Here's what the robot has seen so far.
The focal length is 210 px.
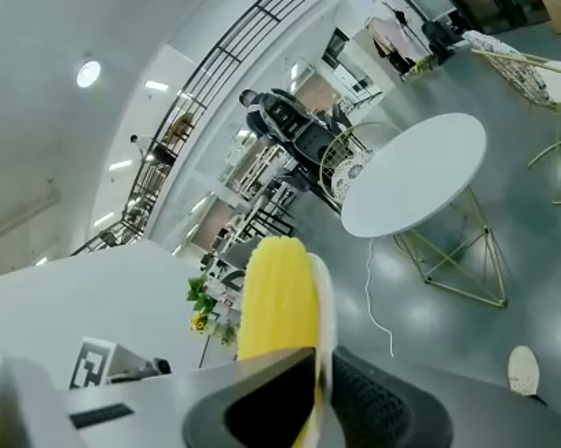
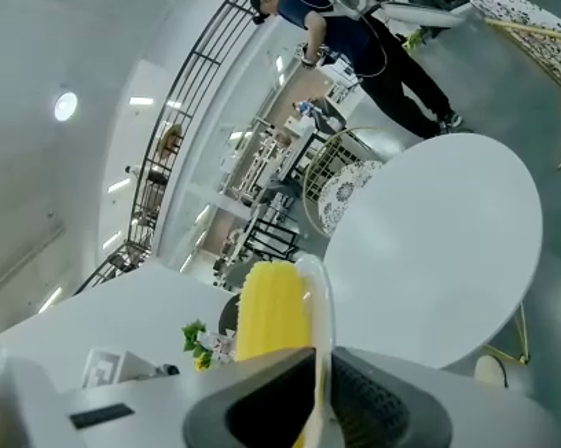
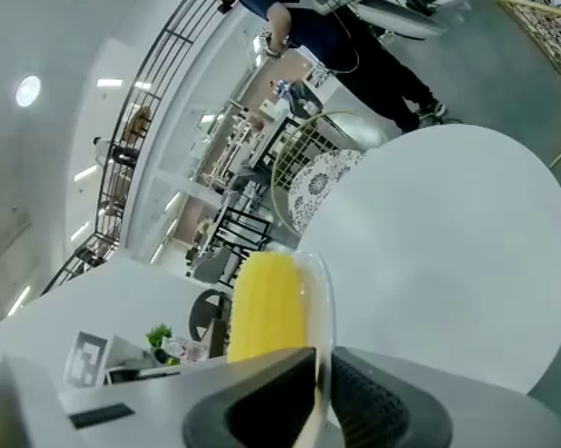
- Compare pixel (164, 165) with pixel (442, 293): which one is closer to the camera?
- pixel (442, 293)
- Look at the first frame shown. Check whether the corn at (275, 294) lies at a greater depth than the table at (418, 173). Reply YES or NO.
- NO
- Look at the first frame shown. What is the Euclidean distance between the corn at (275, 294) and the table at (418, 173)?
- about 52 cm
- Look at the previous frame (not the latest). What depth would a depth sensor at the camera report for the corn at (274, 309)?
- about 13 cm
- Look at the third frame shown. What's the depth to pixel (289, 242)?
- about 243 cm
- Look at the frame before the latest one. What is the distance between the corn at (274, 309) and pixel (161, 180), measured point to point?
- about 596 cm
